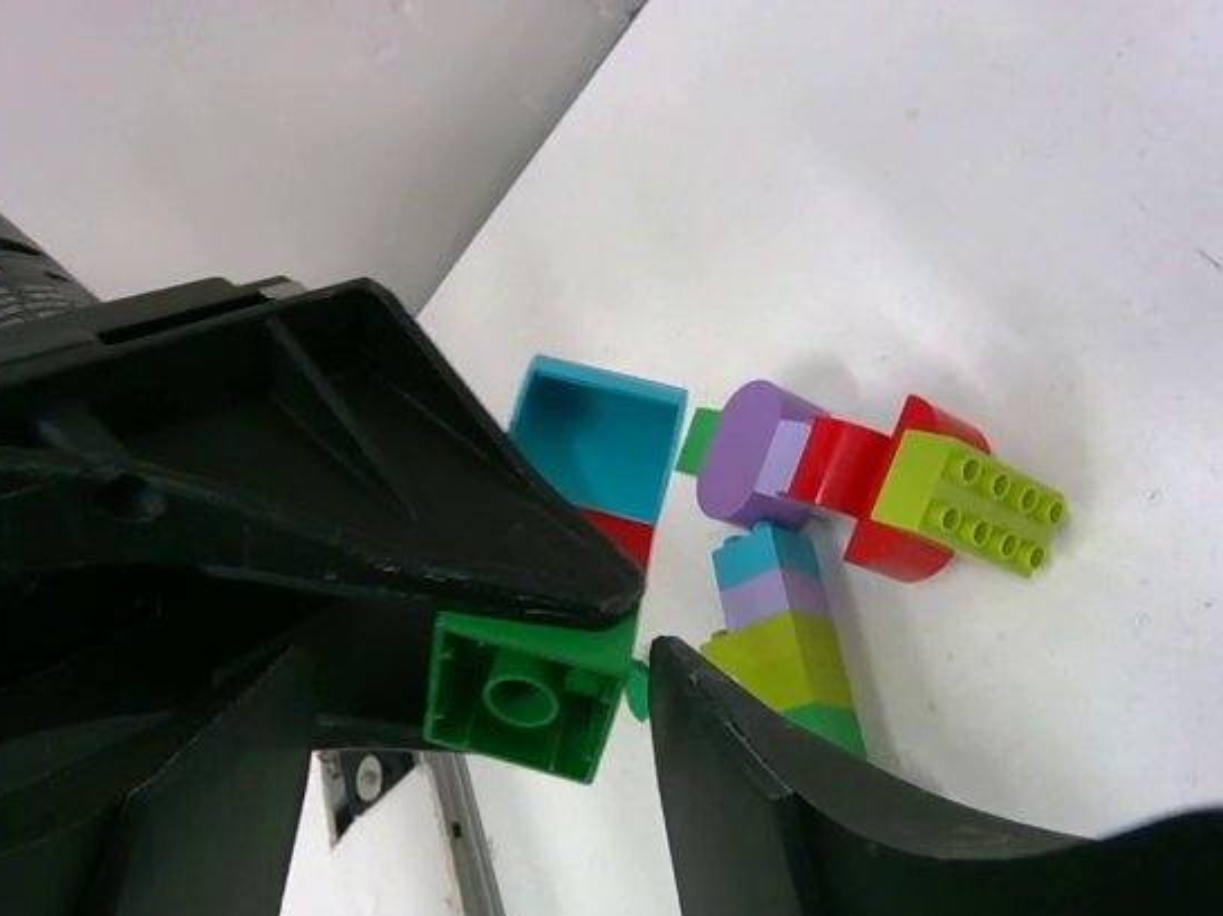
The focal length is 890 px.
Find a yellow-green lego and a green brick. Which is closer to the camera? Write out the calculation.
Yellow-green lego: at (948, 493), depth ≈ 27.7 cm
Green brick: at (525, 695), depth ≈ 15.2 cm
Depths: 15.2 < 27.7
Closer: green brick
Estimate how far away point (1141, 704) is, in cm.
27.8
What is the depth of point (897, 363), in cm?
37.2
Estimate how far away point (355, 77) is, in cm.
63.3
